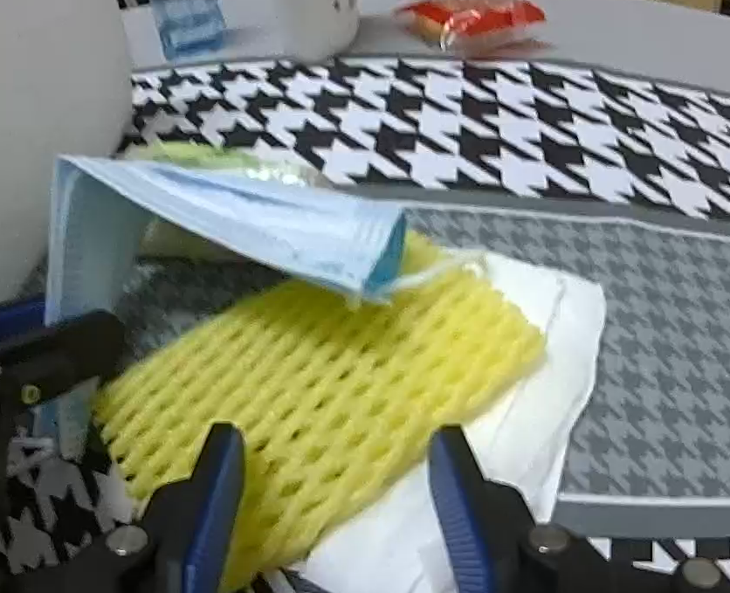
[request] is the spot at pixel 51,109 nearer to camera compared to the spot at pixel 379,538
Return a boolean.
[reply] False
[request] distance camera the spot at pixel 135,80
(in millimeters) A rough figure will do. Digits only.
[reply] 305
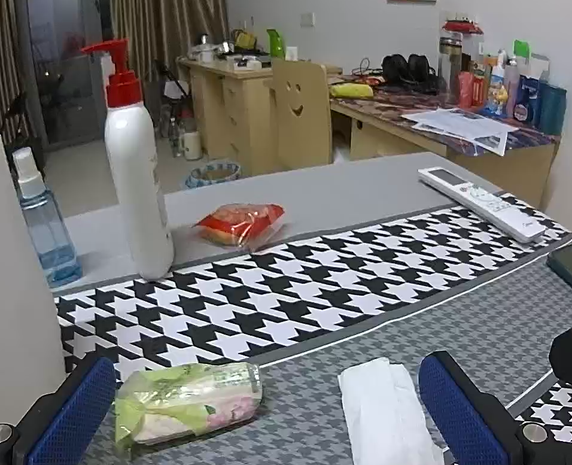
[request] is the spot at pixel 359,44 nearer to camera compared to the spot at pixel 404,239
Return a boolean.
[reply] False
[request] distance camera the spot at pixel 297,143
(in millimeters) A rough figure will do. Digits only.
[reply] 1224
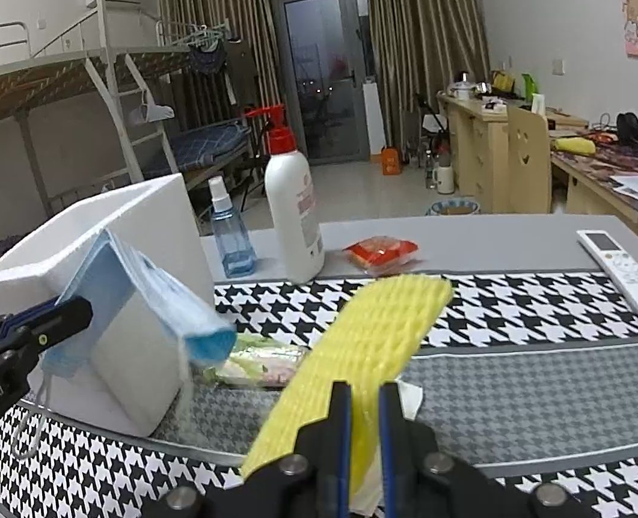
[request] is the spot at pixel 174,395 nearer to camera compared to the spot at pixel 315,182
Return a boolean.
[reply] True
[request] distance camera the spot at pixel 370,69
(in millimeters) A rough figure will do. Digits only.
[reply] 3483
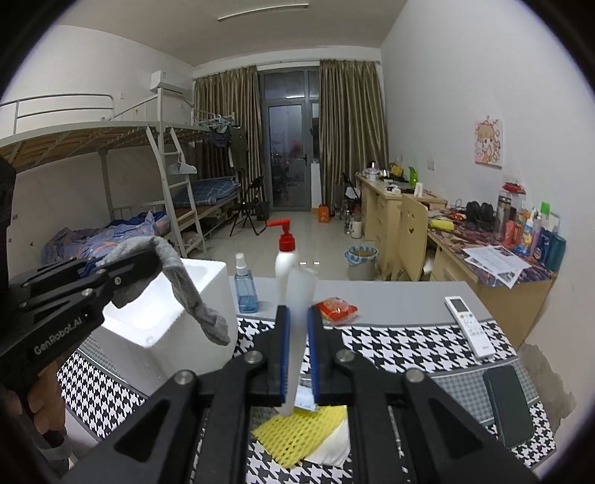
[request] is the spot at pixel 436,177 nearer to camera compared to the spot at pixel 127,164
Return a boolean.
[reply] True
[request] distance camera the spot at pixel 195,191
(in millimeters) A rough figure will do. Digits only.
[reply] 3207
